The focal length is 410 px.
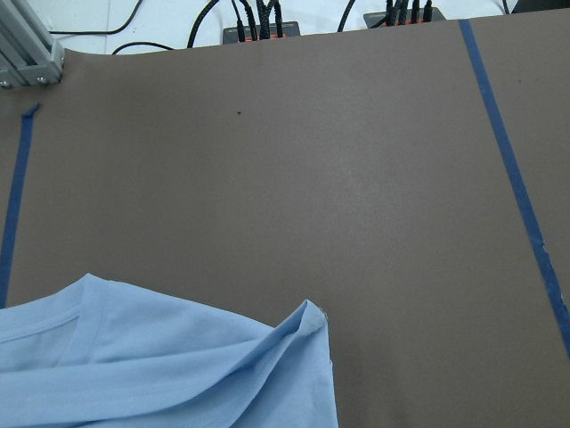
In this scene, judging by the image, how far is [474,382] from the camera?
0.27m

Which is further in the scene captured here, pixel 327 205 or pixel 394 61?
pixel 394 61

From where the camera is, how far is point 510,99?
355 mm

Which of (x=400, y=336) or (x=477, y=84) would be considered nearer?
(x=400, y=336)

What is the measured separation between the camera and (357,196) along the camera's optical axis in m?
0.33

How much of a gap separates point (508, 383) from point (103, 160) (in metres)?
0.35

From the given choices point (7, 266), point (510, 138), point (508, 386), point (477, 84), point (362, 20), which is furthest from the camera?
point (362, 20)

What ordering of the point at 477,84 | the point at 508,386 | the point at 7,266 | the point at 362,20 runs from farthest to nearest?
the point at 362,20 → the point at 477,84 → the point at 7,266 → the point at 508,386

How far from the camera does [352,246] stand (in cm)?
30.9

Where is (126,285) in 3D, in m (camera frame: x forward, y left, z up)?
(0.302, 0.117, -0.054)

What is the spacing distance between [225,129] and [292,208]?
9.3cm

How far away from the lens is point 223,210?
32.4cm

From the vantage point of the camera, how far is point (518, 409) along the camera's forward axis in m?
0.26

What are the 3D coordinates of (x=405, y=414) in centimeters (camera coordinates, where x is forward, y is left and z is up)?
(26.4, -7.7, -12.9)

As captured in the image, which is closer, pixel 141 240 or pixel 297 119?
pixel 141 240

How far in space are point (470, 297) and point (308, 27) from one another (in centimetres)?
39.7

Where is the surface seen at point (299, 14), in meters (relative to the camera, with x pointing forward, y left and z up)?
(0.541, -0.018, 0.260)

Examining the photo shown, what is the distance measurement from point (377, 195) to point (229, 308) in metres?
0.14

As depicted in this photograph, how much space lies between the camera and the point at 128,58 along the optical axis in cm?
38.7

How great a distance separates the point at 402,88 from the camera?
0.36 m

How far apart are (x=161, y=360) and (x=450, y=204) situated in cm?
24.1

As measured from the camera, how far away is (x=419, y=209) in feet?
1.05

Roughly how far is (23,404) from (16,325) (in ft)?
0.18
